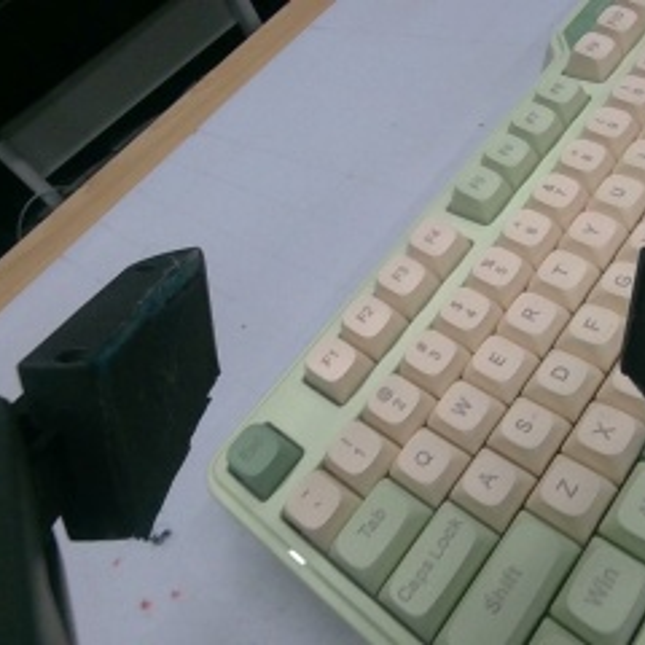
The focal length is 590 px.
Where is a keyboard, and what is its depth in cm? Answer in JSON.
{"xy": [455, 468], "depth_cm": 16.6}
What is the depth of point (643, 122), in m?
0.217
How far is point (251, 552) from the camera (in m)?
0.203
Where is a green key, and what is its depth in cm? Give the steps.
Location: (509, 595)
Edges: (478, 574), (538, 614)
Span in the image = sqrt((538 - 478)**2 + (614 - 574)**2) = 72 px
Physical span ~ 1.7 cm
Depth = focal length * physical span / span in the image = 590 * 1.7 / 72 = 13.9 cm
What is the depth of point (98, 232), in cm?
36.1
